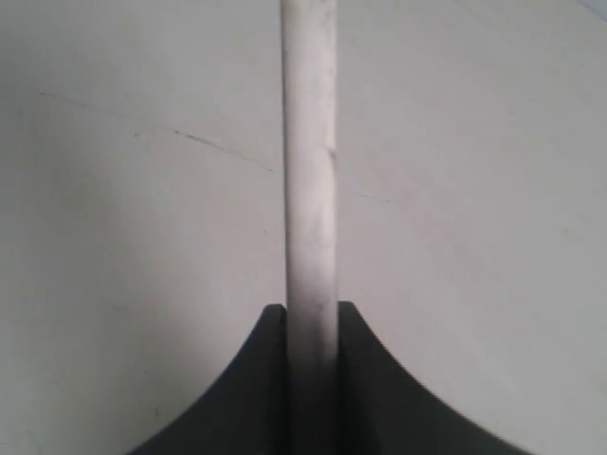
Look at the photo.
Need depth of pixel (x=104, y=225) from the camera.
about 243 mm
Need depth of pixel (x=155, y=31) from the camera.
about 326 mm
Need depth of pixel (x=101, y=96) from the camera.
about 289 mm
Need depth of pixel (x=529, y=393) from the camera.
about 223 mm
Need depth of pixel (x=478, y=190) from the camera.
about 287 mm
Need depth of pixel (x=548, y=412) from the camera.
about 220 mm
